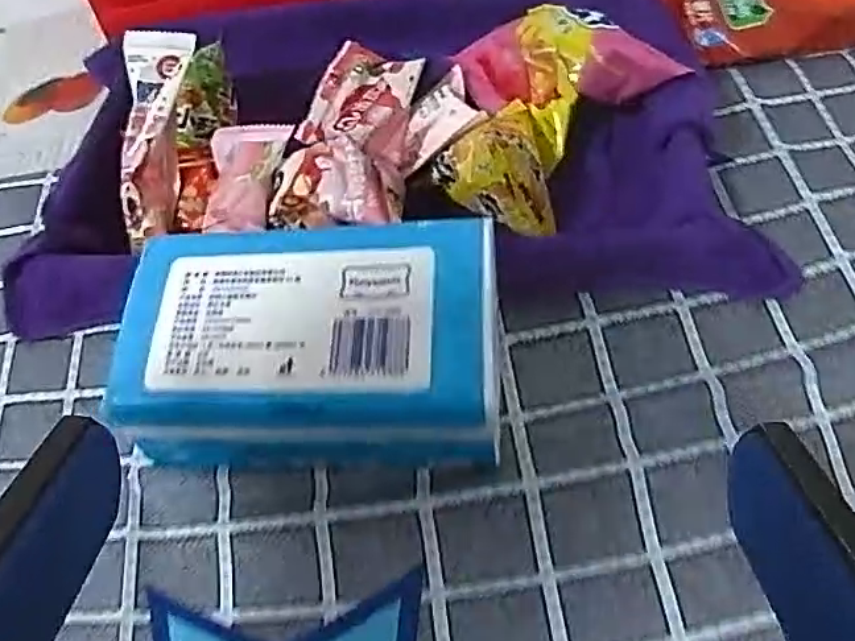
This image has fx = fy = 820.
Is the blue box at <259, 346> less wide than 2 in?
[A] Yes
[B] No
[B]
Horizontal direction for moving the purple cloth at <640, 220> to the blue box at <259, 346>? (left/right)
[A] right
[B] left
[B]
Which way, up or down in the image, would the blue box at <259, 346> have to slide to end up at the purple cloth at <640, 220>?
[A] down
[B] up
[B]
